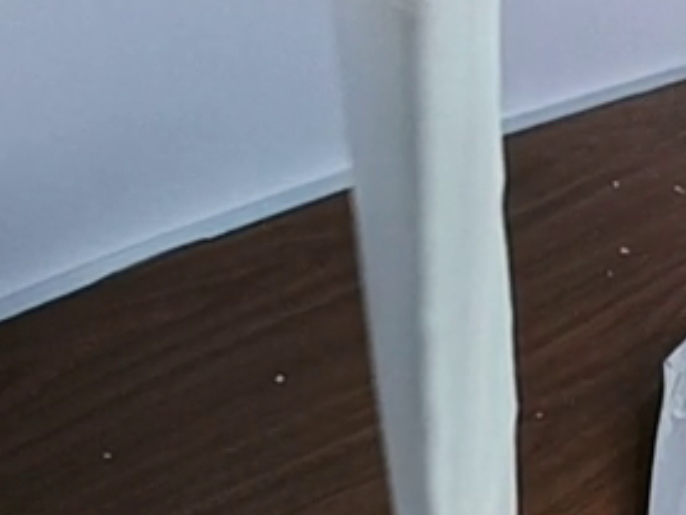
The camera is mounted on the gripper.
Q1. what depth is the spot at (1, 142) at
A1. Approx. 0.474 metres.

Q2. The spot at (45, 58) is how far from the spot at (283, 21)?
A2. Approx. 0.163 metres.

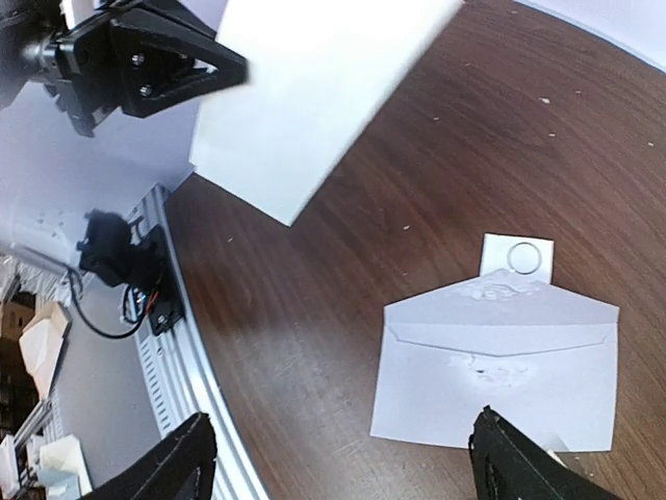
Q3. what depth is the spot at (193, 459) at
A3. Approx. 0.076 metres.

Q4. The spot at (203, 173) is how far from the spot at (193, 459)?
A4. Approx. 0.196 metres.

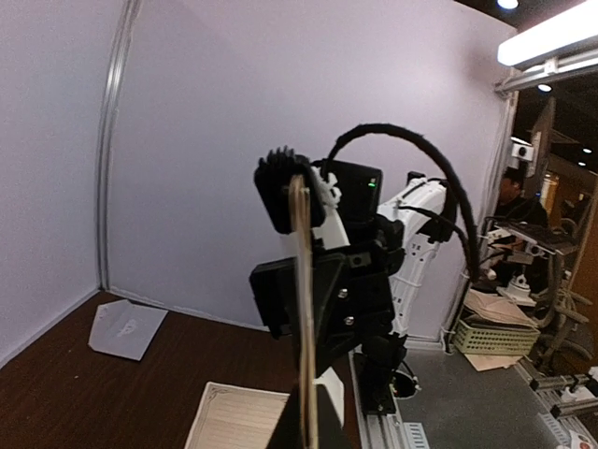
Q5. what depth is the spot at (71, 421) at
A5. Approx. 0.353 metres.

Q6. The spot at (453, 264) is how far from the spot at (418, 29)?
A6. Approx. 0.611 metres.

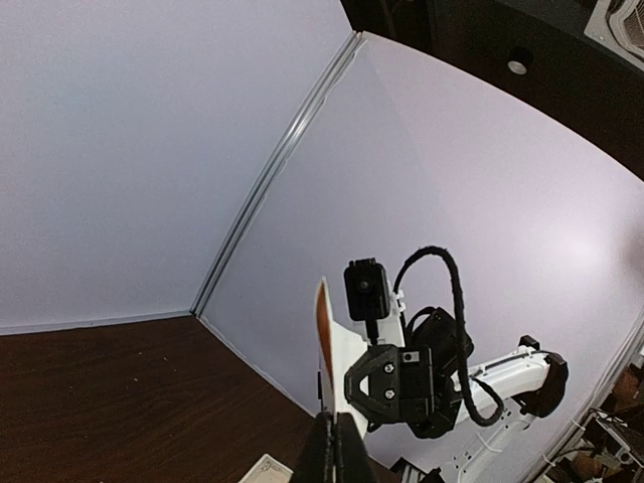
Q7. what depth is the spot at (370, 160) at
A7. Approx. 0.830 metres.

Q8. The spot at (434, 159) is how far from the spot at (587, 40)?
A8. Approx. 1.705 metres.

